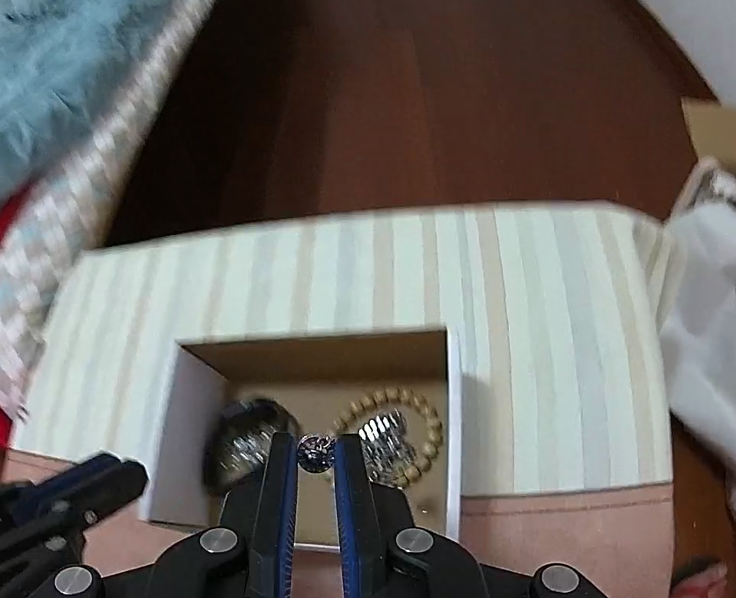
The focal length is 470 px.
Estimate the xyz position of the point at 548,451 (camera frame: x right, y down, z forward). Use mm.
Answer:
(116, 94, 272)

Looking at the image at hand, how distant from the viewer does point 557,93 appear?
1.03m

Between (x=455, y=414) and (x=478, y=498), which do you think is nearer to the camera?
(x=455, y=414)

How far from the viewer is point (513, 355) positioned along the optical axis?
30.8 centimetres

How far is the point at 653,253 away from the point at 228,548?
0.42m

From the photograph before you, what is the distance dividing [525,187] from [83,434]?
0.88 metres

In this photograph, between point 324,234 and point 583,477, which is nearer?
point 583,477

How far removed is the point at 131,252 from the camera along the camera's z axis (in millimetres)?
448

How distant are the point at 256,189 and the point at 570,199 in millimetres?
702

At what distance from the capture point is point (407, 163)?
1.01 metres

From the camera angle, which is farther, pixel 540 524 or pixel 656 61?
pixel 656 61

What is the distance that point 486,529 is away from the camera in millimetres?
258

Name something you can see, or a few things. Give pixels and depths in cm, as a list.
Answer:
- box (311,345): 28.1 cm
- small dark sparkly pendant (316,454): 12.7 cm

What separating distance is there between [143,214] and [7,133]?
0.69 meters

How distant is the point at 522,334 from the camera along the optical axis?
0.31m

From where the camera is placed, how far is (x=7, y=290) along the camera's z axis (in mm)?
452

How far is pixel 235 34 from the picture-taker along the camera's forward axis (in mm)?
1552

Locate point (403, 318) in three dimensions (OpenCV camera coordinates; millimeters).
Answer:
(25, 14, 340)
